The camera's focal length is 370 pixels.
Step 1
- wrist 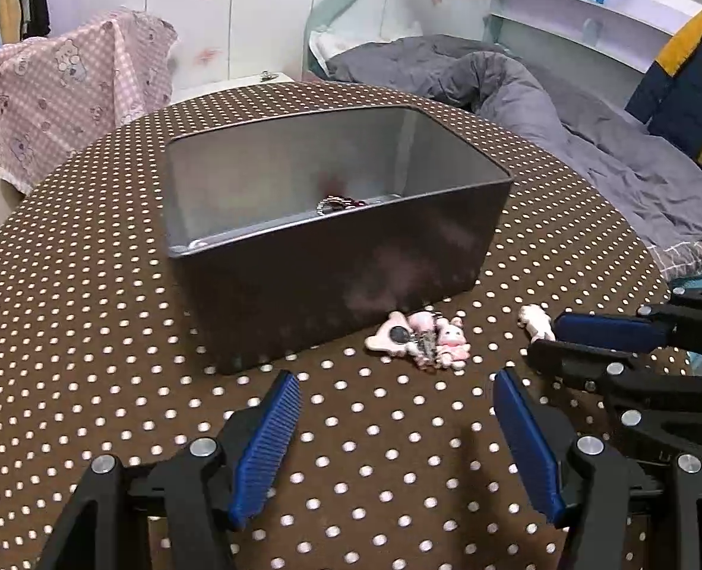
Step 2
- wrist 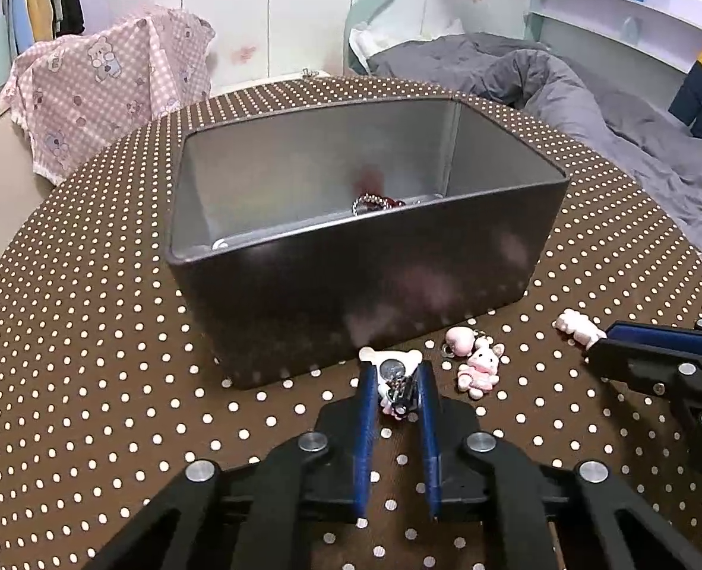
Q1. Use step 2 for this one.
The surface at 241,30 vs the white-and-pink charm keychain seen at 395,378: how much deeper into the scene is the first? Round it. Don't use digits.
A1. One hundred eighteen centimetres

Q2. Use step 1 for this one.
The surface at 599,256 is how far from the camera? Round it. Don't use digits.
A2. Twenty-two centimetres

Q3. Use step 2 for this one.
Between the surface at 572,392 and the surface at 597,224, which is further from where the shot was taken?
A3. The surface at 597,224

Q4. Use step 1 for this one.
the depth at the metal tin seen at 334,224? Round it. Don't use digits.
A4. Twelve centimetres

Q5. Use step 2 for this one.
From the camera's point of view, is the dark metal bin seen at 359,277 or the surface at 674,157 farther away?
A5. The surface at 674,157

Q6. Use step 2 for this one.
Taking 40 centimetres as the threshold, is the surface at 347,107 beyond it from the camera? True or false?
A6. False

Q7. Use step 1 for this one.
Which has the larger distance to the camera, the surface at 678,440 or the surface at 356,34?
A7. The surface at 356,34

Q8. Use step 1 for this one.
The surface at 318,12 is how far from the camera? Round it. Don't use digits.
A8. One hundred thirty-eight centimetres

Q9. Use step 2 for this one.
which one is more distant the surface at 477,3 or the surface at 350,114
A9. The surface at 477,3

